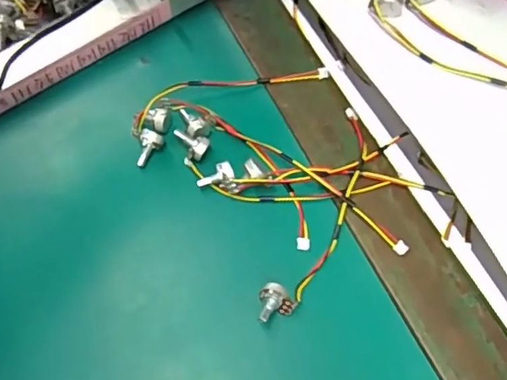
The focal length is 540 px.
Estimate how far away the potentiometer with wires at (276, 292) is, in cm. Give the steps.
Endpoints: (357, 117), (261, 322)
Real size ≈ 14.4 cm
Size in the image = √((357 − 261)² + (322 − 117)²) = 226 px
Distance = focal length × real size ÷ size in the image = 540 × 14.4 ÷ 226 = 34.4 cm
